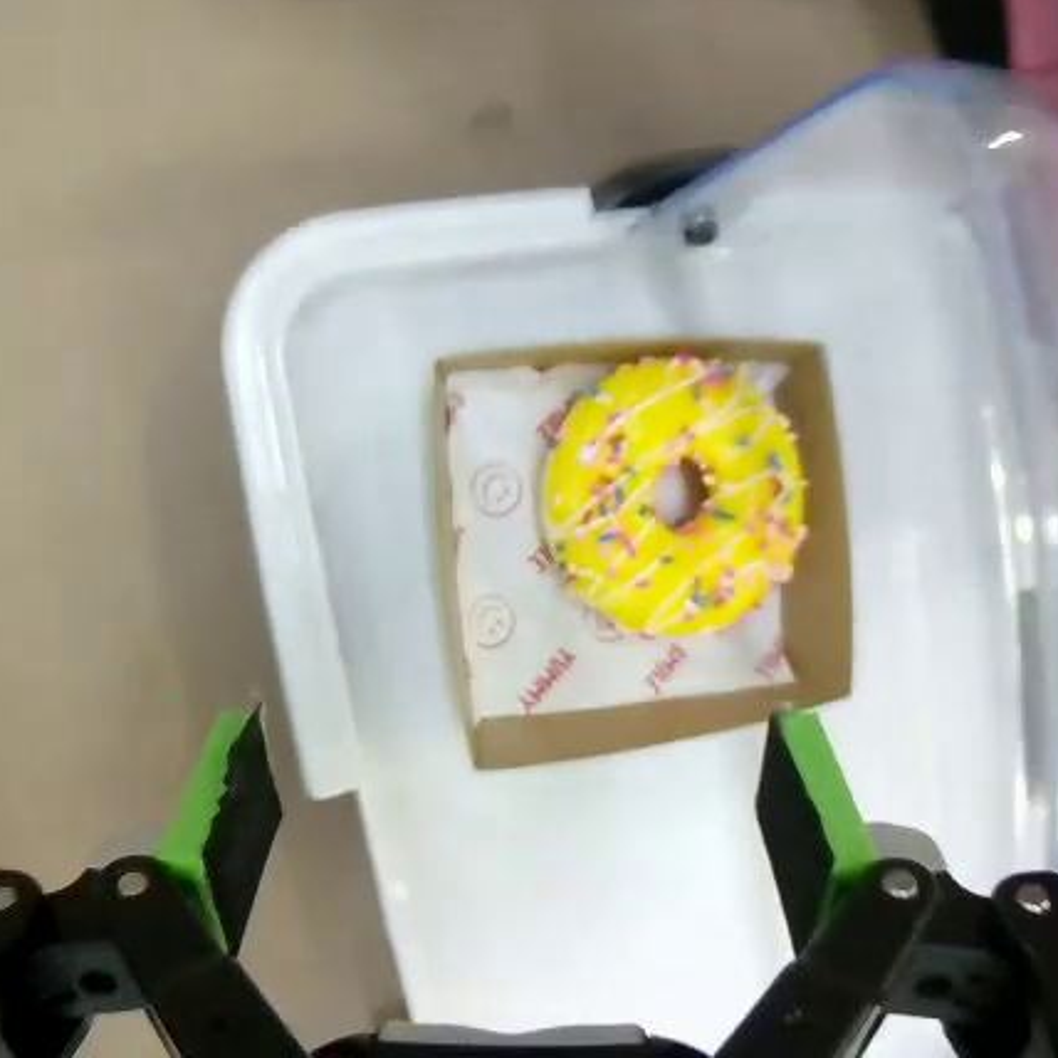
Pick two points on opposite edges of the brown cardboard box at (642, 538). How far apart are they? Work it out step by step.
Real span ≈ 13.3 cm
Edge pixels: (623, 343), (663, 741)
Span in pixels = √((663 − 623)² + (741 − 343)²) = 400 px
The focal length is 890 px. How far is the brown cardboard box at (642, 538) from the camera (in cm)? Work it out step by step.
Distance = focal length × real span / span in pixels = 890 × 13.3 / 400 = 29.6 cm
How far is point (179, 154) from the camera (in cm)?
28.5
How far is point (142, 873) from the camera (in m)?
0.092
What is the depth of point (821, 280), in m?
0.337
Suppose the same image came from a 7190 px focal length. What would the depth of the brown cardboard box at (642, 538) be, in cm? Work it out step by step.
Distance = focal length × real span / span in pixels = 7190 × 13.3 / 400 = 239.1 cm
